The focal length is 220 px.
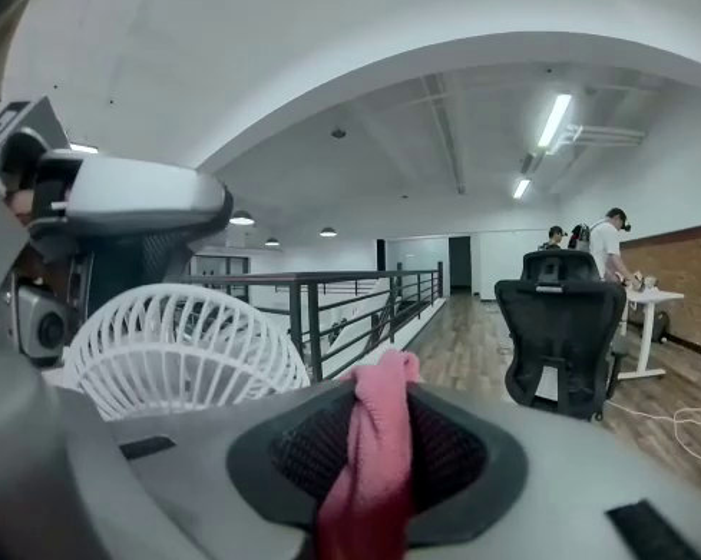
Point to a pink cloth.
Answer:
[373, 481]

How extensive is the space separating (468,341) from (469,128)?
3.31 meters

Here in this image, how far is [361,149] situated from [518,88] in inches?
106.72

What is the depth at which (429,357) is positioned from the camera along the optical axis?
2.17m

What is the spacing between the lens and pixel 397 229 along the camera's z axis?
5224 mm

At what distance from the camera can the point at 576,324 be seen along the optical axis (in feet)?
1.66

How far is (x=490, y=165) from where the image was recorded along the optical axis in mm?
3659

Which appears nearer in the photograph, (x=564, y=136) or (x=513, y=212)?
(x=564, y=136)

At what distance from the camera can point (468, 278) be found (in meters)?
4.89

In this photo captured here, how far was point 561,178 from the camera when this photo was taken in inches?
118.67

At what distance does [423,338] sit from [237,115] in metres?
3.27

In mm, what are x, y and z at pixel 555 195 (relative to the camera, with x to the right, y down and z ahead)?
(4938, -2065, 3599)

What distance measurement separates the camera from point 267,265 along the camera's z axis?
6.01 m

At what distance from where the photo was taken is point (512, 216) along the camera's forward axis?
413.0cm

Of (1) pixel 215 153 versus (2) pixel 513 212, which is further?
(2) pixel 513 212

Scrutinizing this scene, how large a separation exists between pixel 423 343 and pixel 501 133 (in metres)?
3.64

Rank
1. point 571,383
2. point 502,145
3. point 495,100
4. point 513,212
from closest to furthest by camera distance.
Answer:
1. point 571,383
2. point 495,100
3. point 502,145
4. point 513,212

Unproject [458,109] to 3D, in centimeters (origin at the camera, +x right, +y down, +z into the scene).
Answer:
(144.9, -244.1, 229.1)
